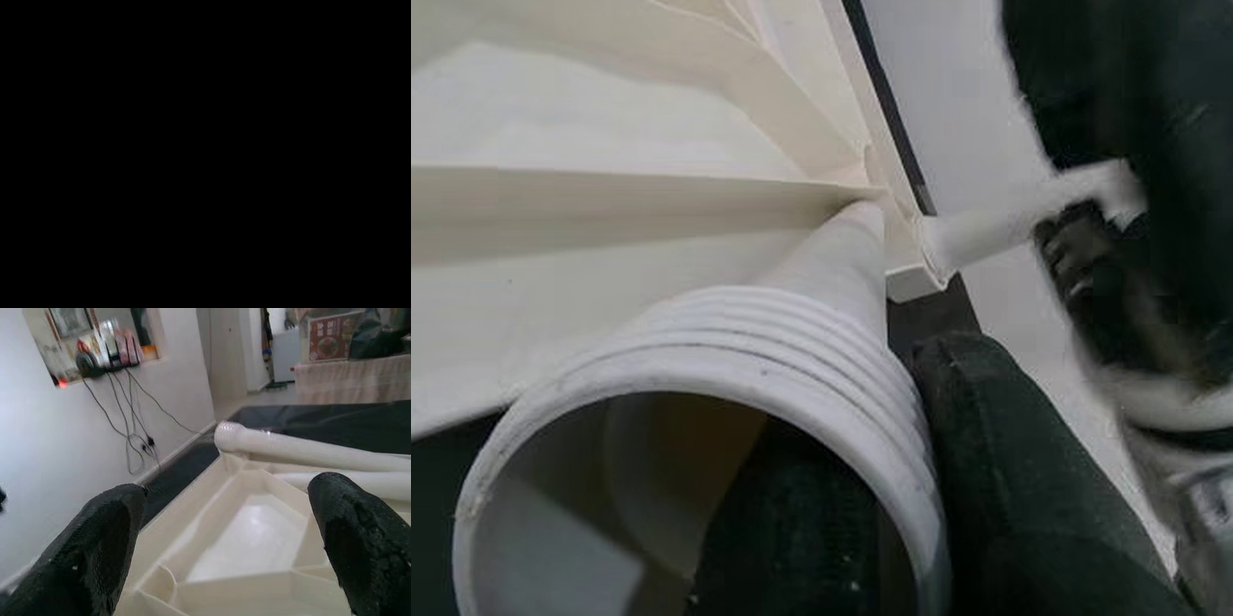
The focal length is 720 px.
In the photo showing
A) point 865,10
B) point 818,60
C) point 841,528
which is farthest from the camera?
point 865,10

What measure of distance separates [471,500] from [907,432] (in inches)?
1.56

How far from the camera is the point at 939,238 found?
1.551 ft

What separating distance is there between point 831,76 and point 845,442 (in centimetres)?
39.7

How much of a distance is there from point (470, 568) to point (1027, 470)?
0.172 feet

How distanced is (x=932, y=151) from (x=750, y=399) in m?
0.662

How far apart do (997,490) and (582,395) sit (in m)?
0.037

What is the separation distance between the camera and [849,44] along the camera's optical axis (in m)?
0.446

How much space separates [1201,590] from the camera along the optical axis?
0.729ft

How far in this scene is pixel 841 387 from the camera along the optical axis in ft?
0.221

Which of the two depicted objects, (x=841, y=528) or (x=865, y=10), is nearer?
(x=841, y=528)

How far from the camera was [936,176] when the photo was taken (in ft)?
2.293

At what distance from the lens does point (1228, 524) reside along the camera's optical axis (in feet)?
0.675

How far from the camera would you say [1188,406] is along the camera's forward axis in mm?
188

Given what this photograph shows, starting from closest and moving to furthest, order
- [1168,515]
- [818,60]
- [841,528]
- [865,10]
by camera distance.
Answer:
[841,528] < [1168,515] < [818,60] < [865,10]

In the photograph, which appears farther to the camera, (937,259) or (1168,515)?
(937,259)

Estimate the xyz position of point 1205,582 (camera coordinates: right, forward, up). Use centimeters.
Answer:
(11.8, 21.9, -8.4)

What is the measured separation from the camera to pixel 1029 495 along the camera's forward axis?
6.0 cm

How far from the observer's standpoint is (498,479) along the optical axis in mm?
68

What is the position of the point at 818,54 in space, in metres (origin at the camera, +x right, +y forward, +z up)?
(-0.003, 0.430, 0.152)

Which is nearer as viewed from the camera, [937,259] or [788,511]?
[788,511]

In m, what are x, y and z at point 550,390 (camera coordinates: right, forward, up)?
(-0.024, 0.064, -0.007)

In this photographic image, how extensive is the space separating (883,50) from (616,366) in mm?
678
